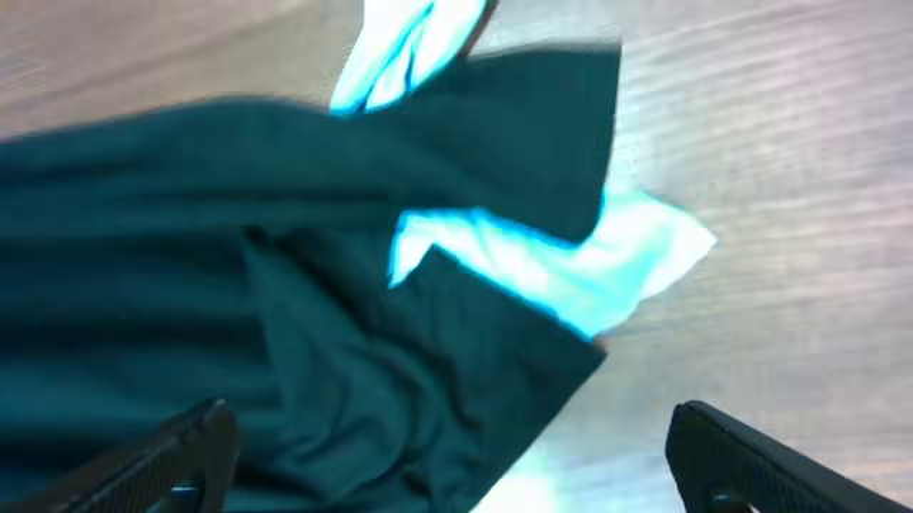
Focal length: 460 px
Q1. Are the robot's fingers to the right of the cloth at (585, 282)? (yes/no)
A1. No

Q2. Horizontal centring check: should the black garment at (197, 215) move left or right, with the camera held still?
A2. right

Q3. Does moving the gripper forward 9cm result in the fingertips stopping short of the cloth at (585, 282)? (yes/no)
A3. Yes

